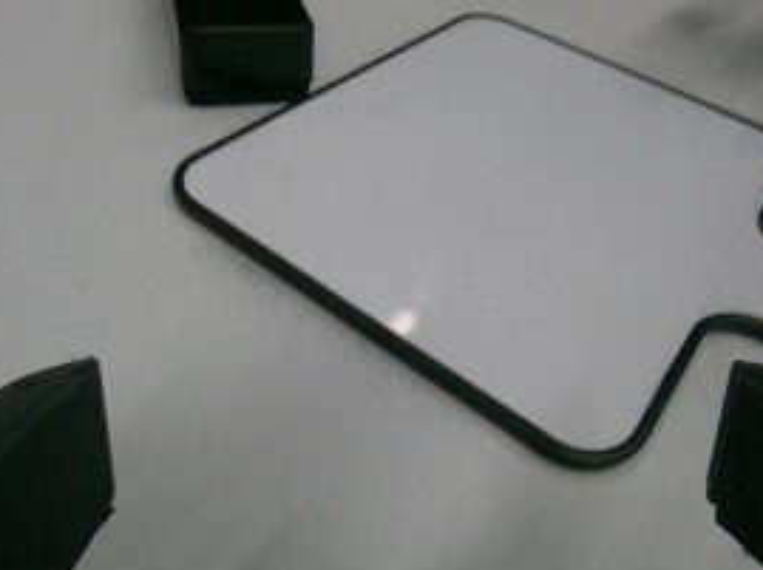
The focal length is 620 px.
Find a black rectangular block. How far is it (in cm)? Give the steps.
Position in the image: (242, 49)
Edges: (180, 52), (313, 52)
Apparent size = 313 - 180 = 133 px
Physical size ≈ 4.8 cm
Distance = focal length · physical size / apparent size = 620 · 4.8 / 133 = 22.4 cm
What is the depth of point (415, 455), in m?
0.149
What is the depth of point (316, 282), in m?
0.178
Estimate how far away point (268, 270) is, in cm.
18.1
